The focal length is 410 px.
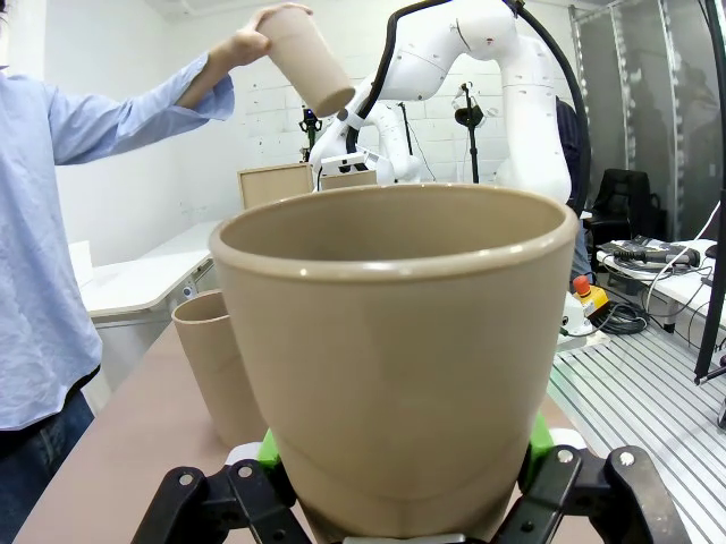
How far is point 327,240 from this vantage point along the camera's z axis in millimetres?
121

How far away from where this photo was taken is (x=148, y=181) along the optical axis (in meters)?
2.461

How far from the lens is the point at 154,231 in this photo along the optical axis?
2.525 meters

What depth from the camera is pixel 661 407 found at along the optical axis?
0.534m

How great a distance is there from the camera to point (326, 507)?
8.7 centimetres

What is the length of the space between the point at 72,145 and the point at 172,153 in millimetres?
2684

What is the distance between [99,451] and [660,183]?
3355mm

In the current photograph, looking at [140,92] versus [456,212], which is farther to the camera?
[140,92]

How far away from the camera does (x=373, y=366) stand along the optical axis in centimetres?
6.2

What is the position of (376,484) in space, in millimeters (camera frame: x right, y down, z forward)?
(3, 41, 76)

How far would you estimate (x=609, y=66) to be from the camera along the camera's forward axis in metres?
2.619

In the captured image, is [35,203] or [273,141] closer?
[35,203]

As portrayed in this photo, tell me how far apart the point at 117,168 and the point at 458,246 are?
8.183 ft

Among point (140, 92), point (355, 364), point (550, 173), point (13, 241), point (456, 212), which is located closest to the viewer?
point (355, 364)

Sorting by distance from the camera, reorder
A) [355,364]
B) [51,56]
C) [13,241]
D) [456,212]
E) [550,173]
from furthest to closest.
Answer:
[51,56], [550,173], [13,241], [456,212], [355,364]

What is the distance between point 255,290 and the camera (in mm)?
63

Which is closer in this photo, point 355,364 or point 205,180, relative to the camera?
point 355,364

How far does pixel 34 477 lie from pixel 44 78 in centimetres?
173.8

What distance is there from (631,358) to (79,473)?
36.93 inches

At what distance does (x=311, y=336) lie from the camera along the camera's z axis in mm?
62

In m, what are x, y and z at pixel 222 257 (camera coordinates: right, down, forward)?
(-0.024, -0.004, 0.068)

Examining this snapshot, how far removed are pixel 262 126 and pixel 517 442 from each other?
3.451 meters

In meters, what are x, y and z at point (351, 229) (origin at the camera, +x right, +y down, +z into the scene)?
(-0.004, -0.015, 0.123)
